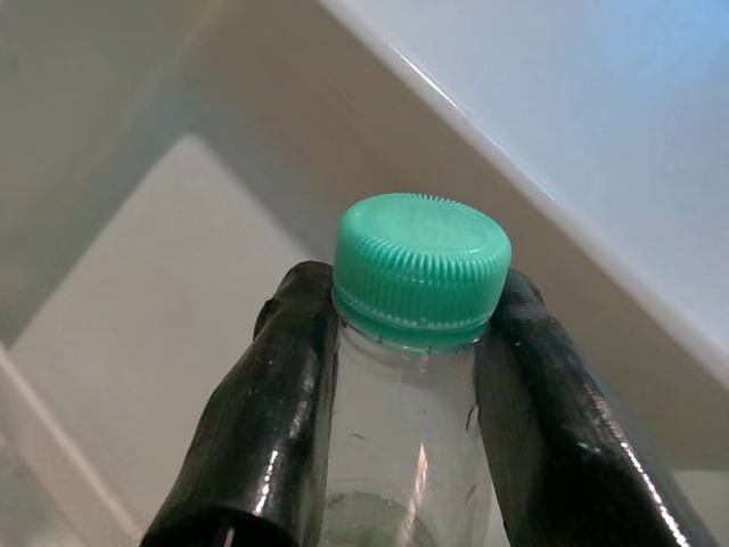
1. Measure the straight-line distance from the green cap at x=422, y=267 to the point at x=442, y=267. (Unit: metres)
0.003 m
2. Between the point at x=343, y=345 and the point at x=418, y=241, how far is it, in metres?
0.023 m
3. Is the distance from the camera to the point at x=471, y=410 smaller than the distance from the camera to the point at x=170, y=160? Answer yes or no.
yes
4. What is the true 3D distance from the point at x=170, y=160 to the point at x=507, y=349, in metres?
0.217 m
5. how far apart the point at x=515, y=372 and the point at x=471, y=410
(Unit: metres)
0.025 m
